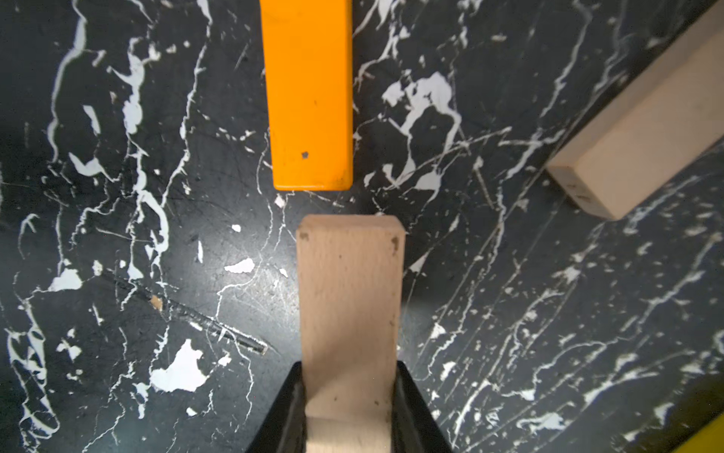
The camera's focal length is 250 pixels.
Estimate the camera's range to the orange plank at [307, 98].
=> Roughly 86 mm.
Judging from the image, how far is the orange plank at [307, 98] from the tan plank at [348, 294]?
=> Roughly 62 mm.
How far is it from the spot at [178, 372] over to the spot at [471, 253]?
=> Roughly 164 mm.
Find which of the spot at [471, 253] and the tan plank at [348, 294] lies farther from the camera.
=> The spot at [471, 253].
